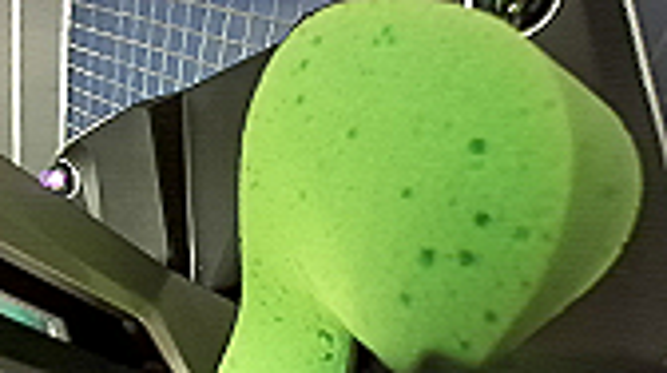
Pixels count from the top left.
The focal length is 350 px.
> How far is the checked floor at column 160, row 57 away from the spot at column 589, row 25? Report lengths in cm. Roughly is fine. Write numbers in words.
Seventy-seven centimetres
> Taking 40 centimetres as the threshold, is the checked floor at column 160, row 57 beyond it from the camera?
Yes
> Give me the depth of the spot at column 160, row 156. Report lengths in cm. Roughly is fine. Write numbers in words.
Forty centimetres
> Tell me the distance from the viewpoint to the spot at column 208, row 263. Report lengths in cm. Roughly is fine. Write numbers in words.
Forty centimetres
> In this picture, how far from the camera is the spot at column 140, row 144? Report lengths in cm. Roughly is fine. Write numbers in words.
Forty-one centimetres
